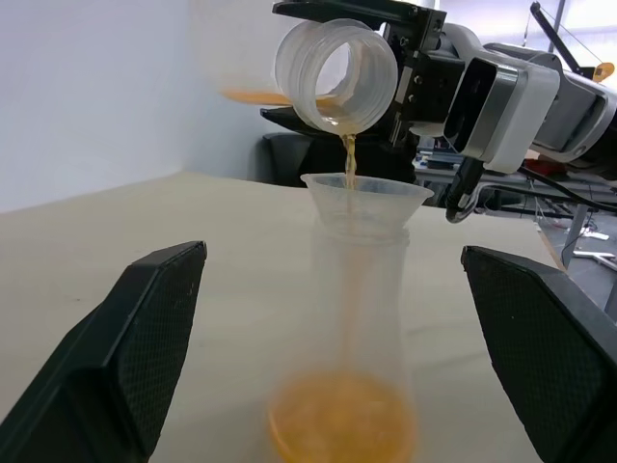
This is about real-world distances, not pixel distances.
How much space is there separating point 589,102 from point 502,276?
227 mm

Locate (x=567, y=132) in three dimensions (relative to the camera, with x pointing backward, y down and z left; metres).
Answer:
(-0.249, -0.067, -0.172)

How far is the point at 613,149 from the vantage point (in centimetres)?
25.5

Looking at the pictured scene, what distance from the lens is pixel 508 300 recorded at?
8.0 cm

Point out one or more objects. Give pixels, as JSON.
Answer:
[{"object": "bottle", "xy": [355, 318]}, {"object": "funnel", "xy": [366, 199]}, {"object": "orange liquid", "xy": [349, 160]}]

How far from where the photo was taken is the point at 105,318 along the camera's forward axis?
0.06m

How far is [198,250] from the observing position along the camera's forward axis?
0.10 meters

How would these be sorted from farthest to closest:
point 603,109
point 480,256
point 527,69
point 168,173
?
point 168,173
point 603,109
point 527,69
point 480,256

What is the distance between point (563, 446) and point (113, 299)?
81mm

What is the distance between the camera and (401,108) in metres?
0.20

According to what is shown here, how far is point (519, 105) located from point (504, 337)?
0.13 m

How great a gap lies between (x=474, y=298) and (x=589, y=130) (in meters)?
0.22

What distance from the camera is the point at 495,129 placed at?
6.99 inches

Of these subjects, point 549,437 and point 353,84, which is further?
point 353,84

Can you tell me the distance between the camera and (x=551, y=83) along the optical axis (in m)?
0.17

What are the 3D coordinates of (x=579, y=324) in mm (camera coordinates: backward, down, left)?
(-62, 15, -45)

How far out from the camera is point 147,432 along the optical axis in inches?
2.63

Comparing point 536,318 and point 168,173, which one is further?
point 168,173
